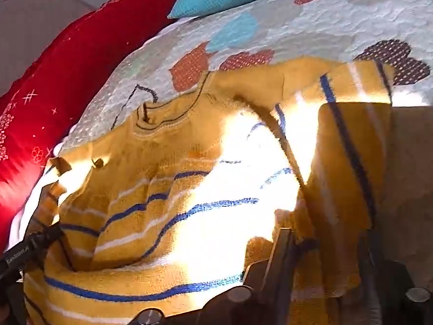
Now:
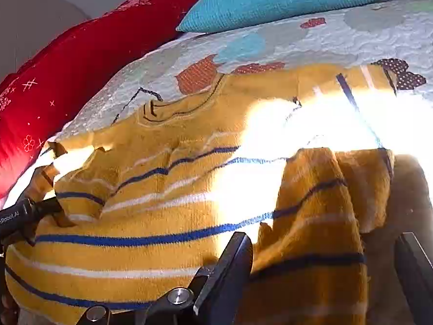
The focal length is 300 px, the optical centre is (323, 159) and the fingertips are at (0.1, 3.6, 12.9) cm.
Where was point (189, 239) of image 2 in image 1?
[166, 297]
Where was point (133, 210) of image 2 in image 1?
[120, 252]
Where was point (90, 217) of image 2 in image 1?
[87, 252]
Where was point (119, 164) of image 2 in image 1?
[109, 190]
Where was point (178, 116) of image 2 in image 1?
[166, 124]
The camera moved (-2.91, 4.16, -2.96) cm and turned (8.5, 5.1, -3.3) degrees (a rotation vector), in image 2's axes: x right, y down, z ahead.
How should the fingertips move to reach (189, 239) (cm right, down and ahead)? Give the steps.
Same point in image 1: (166, 297)
Lens distortion: too large to triangulate
Depth ≈ 13.8 cm
Right of the camera ≈ -6.8 cm
Down from the camera ≈ 4.1 cm
From the fingertips = (right, down, depth) − fingertips = (-6.8, 4.1, 13.8) − (0.1, 3.6, 12.9) = (-6.9, 0.5, 0.9) cm
Would the fingertips close on that exact spot? no
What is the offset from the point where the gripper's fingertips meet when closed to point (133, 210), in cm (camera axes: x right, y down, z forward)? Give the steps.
Same point in image 1: (120, 252)
Lens distortion: too large to triangulate
Depth ≈ 16.5 cm
Right of the camera ≈ -12.4 cm
Down from the camera ≈ 3.4 cm
From the fingertips = (right, down, depth) − fingertips = (-12.4, 3.4, 16.5) − (0.1, 3.6, 12.9) = (-12.5, -0.2, 3.6) cm
Would the fingertips close on that exact spot? no
